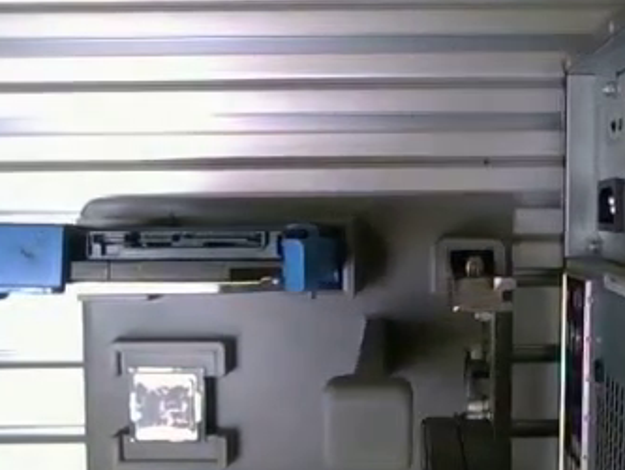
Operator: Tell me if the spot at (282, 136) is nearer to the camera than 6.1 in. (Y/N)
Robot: N
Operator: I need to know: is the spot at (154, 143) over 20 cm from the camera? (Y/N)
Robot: Y
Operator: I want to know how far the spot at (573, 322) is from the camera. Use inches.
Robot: It's roughly 13.3 in from the lens.
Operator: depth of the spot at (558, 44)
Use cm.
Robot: Close to 36.1 cm.
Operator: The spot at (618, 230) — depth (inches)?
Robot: About 12.2 in.
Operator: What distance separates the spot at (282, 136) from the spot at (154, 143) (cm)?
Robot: My estimate is 6.5 cm.
